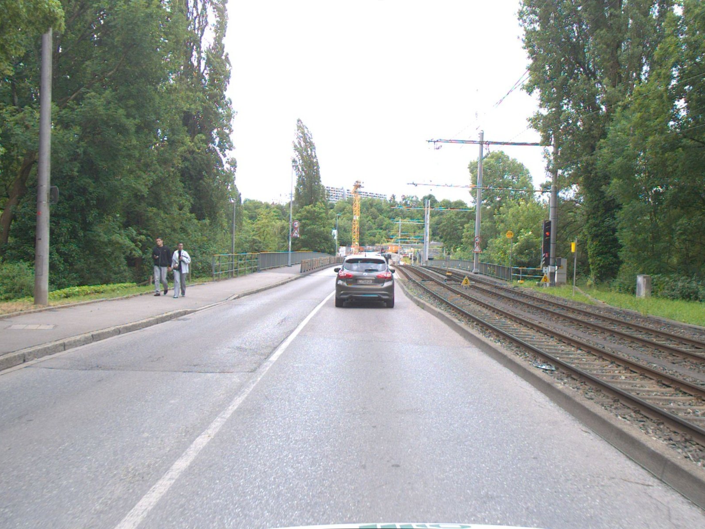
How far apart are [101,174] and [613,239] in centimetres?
2528

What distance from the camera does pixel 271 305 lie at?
2134 centimetres

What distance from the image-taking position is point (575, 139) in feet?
120

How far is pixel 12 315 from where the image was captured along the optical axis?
14.5 metres

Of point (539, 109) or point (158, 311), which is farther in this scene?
point (539, 109)

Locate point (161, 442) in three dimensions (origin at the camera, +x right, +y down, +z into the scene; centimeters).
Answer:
(-162, 143, 610)

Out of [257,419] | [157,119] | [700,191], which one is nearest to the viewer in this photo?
[257,419]

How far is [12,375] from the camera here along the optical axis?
29.9 feet

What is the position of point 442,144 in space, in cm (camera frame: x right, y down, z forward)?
(492, -627, 3879)

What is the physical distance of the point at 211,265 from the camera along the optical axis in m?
38.9

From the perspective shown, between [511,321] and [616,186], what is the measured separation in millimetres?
14556

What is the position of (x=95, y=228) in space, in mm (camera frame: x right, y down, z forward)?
(-9675, -1299, 27164)

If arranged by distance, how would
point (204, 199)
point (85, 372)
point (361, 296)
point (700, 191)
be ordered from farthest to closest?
1. point (204, 199)
2. point (700, 191)
3. point (361, 296)
4. point (85, 372)

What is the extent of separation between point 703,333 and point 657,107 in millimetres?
11490

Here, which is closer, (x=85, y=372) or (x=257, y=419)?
(x=257, y=419)

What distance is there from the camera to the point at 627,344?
15.9m

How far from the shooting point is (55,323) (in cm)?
1363

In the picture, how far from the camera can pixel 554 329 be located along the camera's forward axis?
57.7 feet

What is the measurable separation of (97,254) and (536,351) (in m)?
21.5

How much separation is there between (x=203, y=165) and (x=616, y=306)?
89.7ft

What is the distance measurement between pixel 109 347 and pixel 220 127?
33.9m

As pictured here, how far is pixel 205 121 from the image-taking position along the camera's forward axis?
43948 millimetres

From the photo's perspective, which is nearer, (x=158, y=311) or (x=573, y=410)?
(x=573, y=410)
